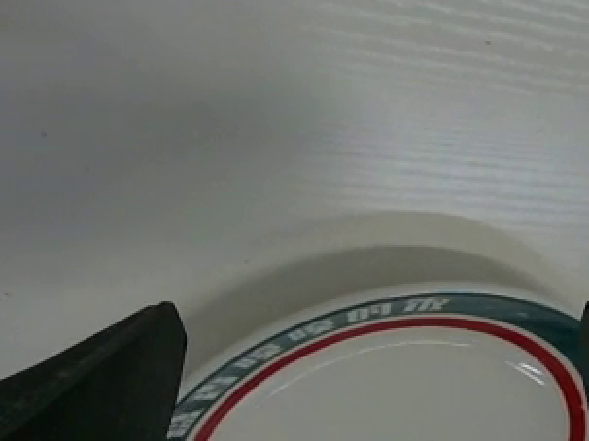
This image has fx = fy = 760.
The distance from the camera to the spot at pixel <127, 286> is 233 mm.
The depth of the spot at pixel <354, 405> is 264 mm.
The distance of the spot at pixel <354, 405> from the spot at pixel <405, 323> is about 41 mm.
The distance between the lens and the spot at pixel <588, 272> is 255 mm.
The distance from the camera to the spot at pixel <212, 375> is 231 mm.
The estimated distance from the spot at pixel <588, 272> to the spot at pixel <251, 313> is 116 mm.
